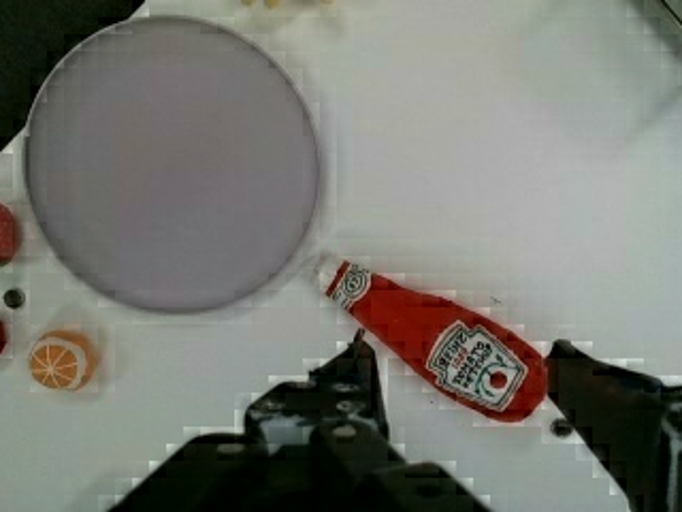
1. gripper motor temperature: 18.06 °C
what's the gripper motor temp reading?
The gripper motor temperature reads 18.06 °C.
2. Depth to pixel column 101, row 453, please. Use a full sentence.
The z-distance from the camera to pixel column 101, row 453 is 54.4 cm.
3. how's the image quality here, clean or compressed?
It's fairly soft, with blocky compression artifacts visible around the edges of objects.
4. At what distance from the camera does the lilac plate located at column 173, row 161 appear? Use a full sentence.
Seen from the camera, the lilac plate located at column 173, row 161 lies at a depth of 54.5 cm.
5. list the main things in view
Round plate, ketchup bottle, toy orange piece, black gripper fingers, white surface
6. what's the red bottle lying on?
The red bottle is lying on the white surface.
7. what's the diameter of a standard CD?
120 mm (12 cm)
